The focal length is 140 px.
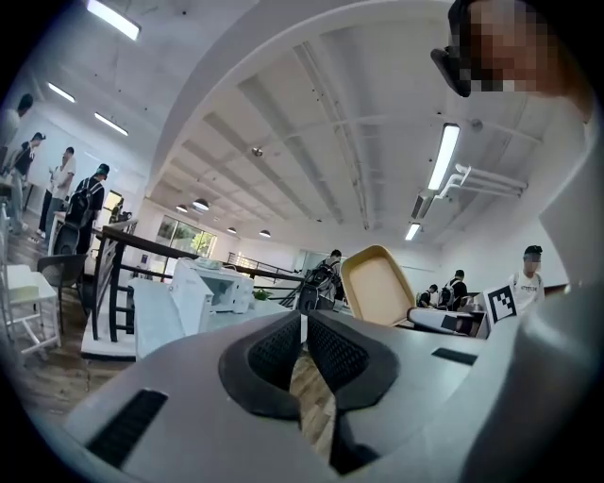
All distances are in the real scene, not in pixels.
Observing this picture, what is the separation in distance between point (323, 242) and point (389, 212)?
318.9cm

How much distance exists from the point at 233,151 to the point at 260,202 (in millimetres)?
2795

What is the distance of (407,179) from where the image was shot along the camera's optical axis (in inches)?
103.38

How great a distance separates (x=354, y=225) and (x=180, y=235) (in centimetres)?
840.5

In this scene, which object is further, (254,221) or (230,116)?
(254,221)

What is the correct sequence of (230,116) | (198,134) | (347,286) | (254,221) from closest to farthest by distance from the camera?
(347,286) < (230,116) < (198,134) < (254,221)

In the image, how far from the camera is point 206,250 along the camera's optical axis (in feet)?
21.475

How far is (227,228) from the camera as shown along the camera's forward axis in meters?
7.014

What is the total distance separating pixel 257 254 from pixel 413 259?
7.435 metres

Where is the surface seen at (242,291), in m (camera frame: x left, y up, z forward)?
(0.417, -0.350, 0.897)

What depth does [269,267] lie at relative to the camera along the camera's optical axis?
736.6 centimetres

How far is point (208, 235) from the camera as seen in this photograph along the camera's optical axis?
21.895 feet

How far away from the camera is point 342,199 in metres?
4.609

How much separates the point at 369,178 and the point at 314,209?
10.670ft

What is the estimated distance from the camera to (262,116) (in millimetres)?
2047

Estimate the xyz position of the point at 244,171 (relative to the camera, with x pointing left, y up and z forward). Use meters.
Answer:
(1.989, 2.346, 4.389)

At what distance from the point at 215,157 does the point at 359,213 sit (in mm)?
5424

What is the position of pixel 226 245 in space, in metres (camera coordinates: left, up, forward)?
(4.128, -0.318, 7.074)

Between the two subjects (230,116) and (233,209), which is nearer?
(230,116)

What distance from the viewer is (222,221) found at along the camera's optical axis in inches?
279.52

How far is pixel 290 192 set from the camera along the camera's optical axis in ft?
16.836

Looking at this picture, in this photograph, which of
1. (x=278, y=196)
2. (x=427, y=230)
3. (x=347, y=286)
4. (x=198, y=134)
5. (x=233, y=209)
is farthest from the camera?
(x=233, y=209)

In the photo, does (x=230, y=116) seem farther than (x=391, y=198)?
No
